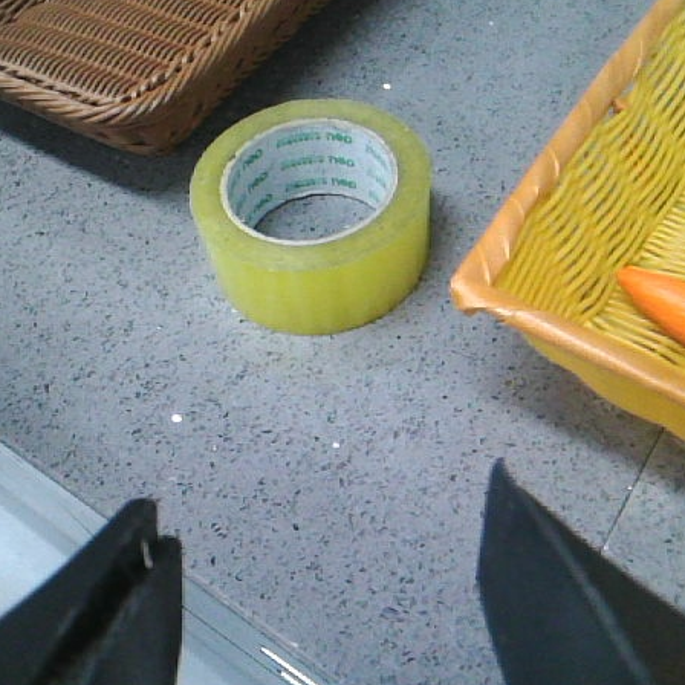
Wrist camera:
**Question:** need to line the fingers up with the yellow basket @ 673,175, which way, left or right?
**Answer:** right

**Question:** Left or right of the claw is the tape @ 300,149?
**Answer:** left

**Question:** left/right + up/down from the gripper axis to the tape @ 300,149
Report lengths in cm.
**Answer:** left: 1.0 centimeters, up: 2.8 centimeters

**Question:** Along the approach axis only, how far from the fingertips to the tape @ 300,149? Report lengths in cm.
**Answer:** 29.2 centimeters

